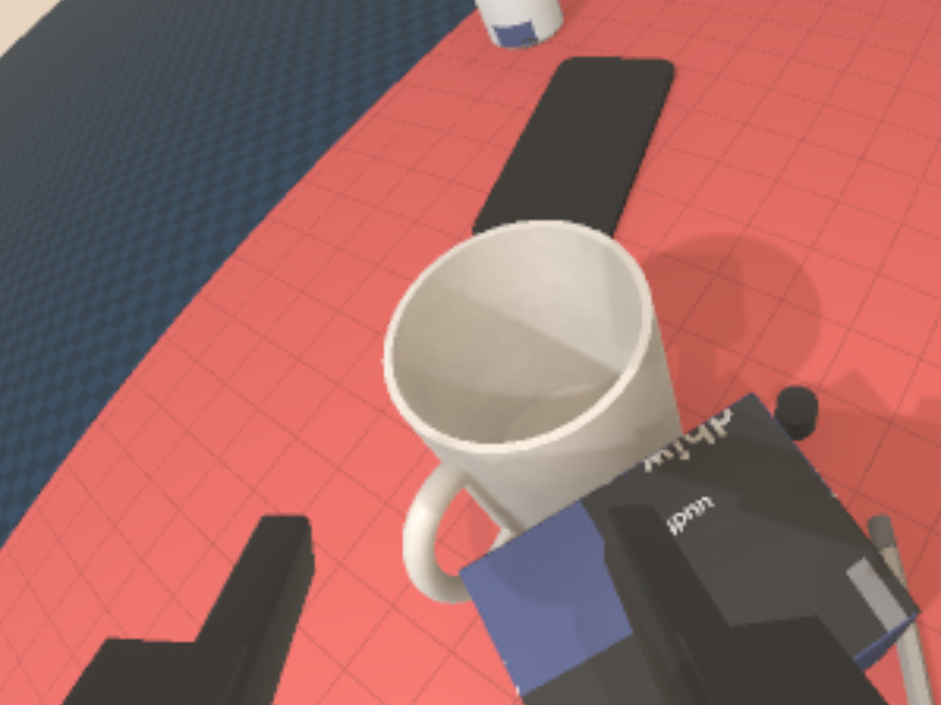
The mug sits 0.312m from the camera.
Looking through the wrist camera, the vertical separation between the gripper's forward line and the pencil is 0.086m down.
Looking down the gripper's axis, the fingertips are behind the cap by 0.140m.
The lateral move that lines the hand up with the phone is 0.070m to the right.
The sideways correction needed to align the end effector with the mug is 0.027m to the right.
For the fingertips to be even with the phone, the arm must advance 0.296m.
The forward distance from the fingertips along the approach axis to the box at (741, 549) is 0.056m.
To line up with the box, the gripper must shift right.
